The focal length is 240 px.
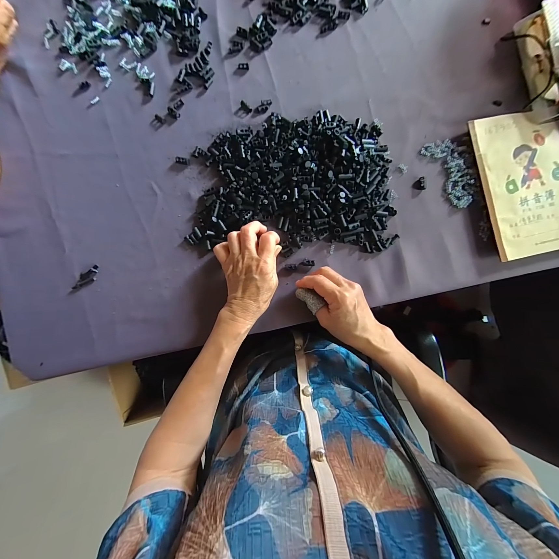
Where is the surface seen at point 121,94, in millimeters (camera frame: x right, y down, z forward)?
(-243, -285, 365)

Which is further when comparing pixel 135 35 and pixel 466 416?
pixel 135 35

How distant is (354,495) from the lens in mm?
176

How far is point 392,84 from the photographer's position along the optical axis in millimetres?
359

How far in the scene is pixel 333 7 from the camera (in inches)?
14.14

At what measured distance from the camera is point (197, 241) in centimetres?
35.7

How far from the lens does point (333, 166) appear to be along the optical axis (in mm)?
339

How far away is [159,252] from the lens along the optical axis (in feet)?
1.180

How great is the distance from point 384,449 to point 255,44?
541 mm

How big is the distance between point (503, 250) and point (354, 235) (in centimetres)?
21.4

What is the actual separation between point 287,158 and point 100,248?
313mm

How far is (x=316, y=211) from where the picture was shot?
34.4 cm

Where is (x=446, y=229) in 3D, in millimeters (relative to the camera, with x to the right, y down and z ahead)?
(253, -75, 359)

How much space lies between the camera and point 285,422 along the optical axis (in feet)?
0.796

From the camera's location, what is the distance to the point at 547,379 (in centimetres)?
46.2

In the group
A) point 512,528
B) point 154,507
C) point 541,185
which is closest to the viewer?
point 512,528

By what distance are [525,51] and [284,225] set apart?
441mm

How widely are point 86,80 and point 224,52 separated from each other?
0.218m

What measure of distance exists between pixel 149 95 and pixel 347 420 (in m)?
0.516

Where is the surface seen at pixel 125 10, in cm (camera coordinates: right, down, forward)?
(-23.5, -41.1, 36.4)

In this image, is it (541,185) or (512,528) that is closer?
(512,528)

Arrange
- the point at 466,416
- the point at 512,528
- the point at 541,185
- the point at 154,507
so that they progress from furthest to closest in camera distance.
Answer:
the point at 541,185 → the point at 466,416 → the point at 154,507 → the point at 512,528

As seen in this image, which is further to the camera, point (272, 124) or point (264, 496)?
point (272, 124)
